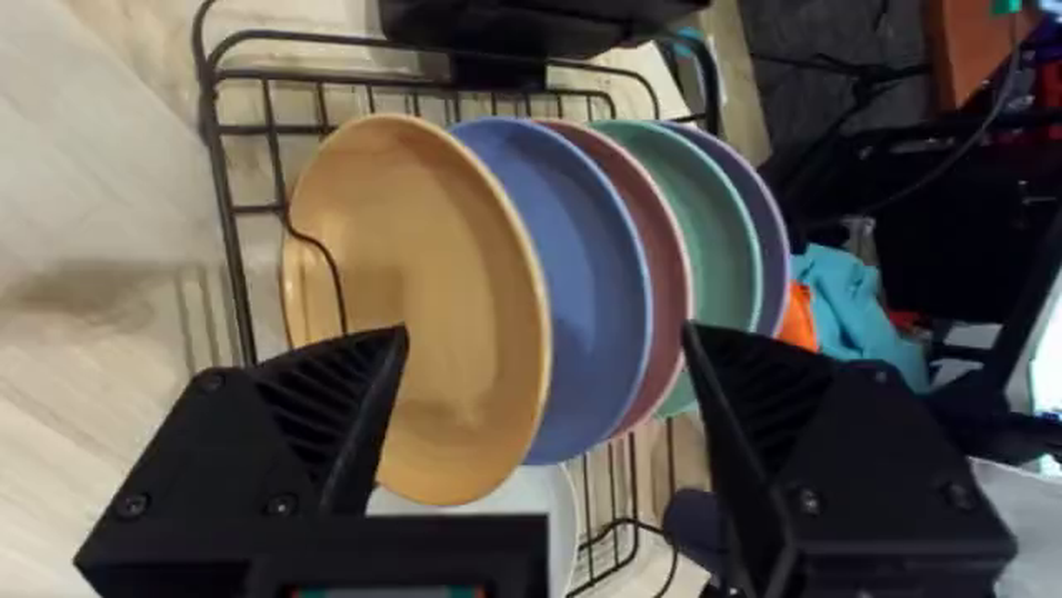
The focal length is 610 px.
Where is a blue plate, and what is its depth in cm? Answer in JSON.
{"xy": [566, 198], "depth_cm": 29.3}
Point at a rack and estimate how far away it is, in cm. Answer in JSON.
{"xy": [448, 102], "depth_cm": 38.3}
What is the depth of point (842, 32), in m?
2.431
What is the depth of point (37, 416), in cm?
26.9
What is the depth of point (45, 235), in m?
0.267
